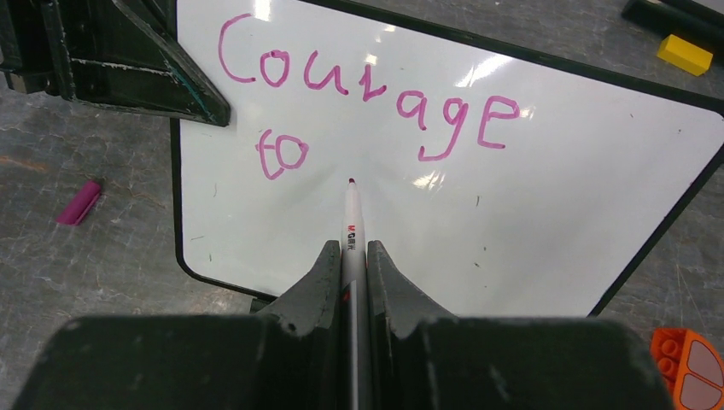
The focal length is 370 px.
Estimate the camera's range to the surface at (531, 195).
21.4 centimeters, roughly.
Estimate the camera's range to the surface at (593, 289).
24.1 centimeters, roughly.
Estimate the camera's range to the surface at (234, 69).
20.0 centimeters, roughly.
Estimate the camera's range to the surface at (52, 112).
33.7 centimeters, roughly.
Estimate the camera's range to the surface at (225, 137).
22.0 centimeters, roughly.
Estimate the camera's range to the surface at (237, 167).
23.0 centimeters, roughly.
